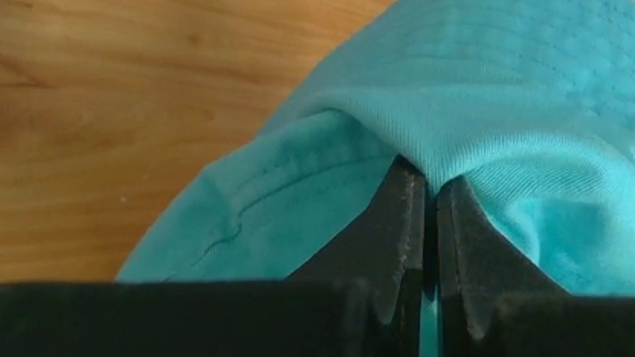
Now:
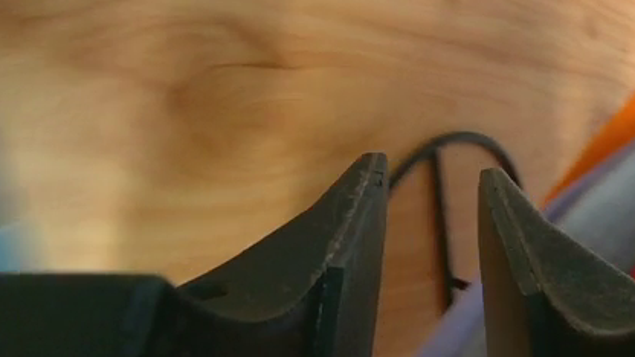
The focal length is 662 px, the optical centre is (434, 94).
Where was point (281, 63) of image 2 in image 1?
[42, 84]
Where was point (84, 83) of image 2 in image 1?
out of view
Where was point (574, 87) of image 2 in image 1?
hidden
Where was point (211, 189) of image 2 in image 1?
out of view
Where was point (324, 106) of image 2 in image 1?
[83, 113]
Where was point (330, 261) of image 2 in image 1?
on the gripper
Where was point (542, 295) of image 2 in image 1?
on the gripper
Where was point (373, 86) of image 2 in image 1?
[127, 100]
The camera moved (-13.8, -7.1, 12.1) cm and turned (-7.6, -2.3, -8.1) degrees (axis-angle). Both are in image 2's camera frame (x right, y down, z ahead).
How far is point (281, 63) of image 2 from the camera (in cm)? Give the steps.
In image 1: (42, 84)
Lens distortion: small
Corrected for the turn = (42, 84) rotated by (7.6, 2.3, 8.1) degrees = (82, -56)
Shift in x = 82 − 281 = -199 px
Pixels from centre = 82 − 434 = -352 px
Depth = (focal length × move right − pixels from centre × move ahead) ÷ shift = (662 × (-13.8) − (-352) × 12.1) ÷ (-199) = (-9135.6 − (-4259.2)) ÷ (-199) = -4876.4 ÷ (-199) = 24.5 cm
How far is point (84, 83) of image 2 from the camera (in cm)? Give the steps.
In image 1: out of view, so can't triangulate
Depth ≈ 18.6 cm
